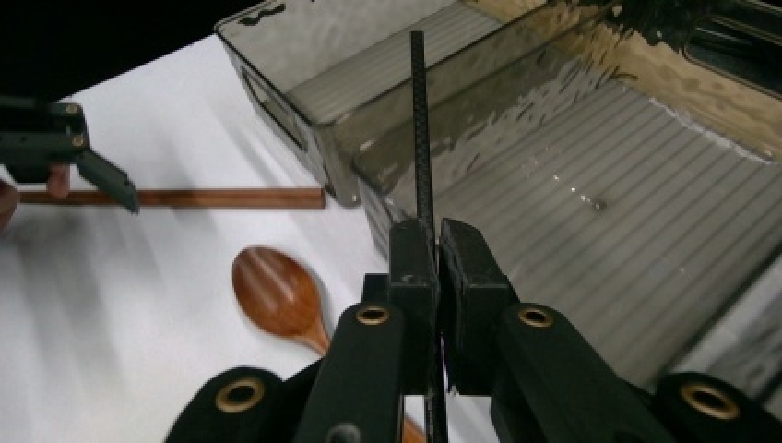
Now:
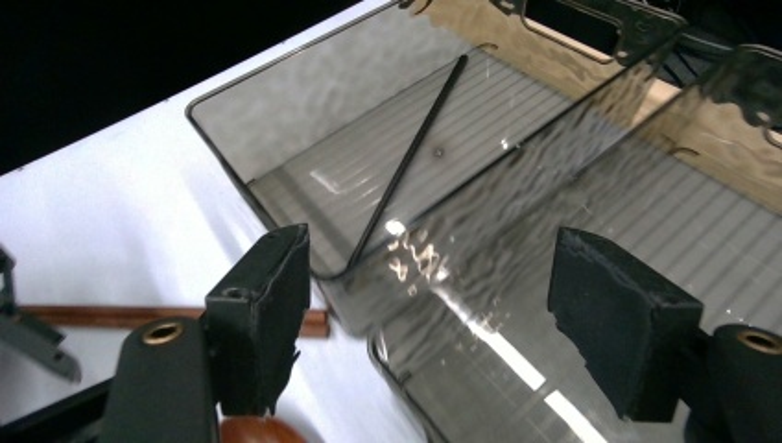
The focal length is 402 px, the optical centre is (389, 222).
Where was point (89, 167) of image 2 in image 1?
[128, 95]
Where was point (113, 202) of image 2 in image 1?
[149, 120]
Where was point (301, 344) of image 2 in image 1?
[302, 212]
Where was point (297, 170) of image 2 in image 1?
[303, 94]
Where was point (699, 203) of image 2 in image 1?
[632, 113]
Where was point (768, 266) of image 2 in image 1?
[678, 155]
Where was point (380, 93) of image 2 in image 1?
[374, 34]
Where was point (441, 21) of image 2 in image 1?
out of view
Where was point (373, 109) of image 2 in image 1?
[368, 48]
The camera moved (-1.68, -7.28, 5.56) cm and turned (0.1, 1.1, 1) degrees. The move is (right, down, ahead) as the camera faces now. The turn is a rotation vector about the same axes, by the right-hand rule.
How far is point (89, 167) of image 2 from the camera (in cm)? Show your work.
In image 1: (128, 95)
Lens distortion: small
Corrected for the turn = (128, 95) rotated by (-0.1, -1.1, -1) degrees = (115, 99)
Disparity in y = 99 - 167 = -68 px
Pixels from centre = 99 - 222 = -123 px
Depth = (focal length * move down - pixels from centre * move ahead) / disparity = (402 * (-7.28) - (-123) * 5.56) / (-68) = (-2926.56 - (-683.88)) / (-68) = -2242.68 / (-68) = 33.0 cm
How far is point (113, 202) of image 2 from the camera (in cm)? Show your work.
In image 1: (149, 120)
Lens distortion: small
Corrected for the turn = (149, 120) rotated by (-0.1, -1.1, -1) degrees = (137, 124)
Disparity in y = 124 - 202 = -78 px
Pixels from centre = 124 - 222 = -98 px
Depth = (focal length * move down - pixels from centre * move ahead) / disparity = (402 * (-7.28) - (-98) * 5.56) / (-78) = (-2926.56 - (-544.88)) / (-78) = -2381.68 / (-78) = 30.5 cm
